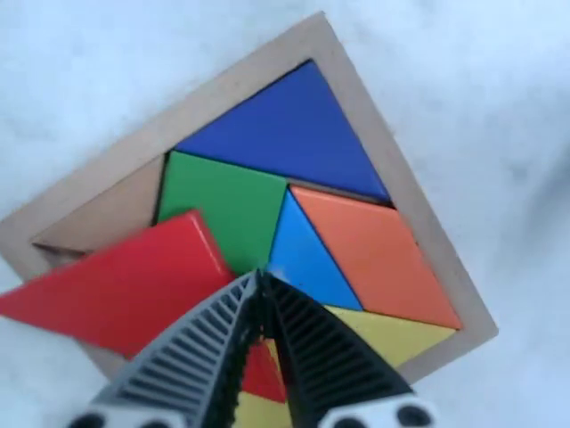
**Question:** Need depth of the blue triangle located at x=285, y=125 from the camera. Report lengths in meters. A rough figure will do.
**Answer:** 0.12 meters

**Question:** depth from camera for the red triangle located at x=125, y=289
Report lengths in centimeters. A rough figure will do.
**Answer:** 13 centimeters

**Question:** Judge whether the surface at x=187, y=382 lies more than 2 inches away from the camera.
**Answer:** yes

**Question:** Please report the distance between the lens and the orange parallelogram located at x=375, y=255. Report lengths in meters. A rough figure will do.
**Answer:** 0.13 meters

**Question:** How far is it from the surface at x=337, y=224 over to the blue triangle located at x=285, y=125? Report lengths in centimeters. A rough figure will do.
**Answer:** 3 centimeters

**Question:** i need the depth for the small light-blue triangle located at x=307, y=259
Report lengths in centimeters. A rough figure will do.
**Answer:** 13 centimeters

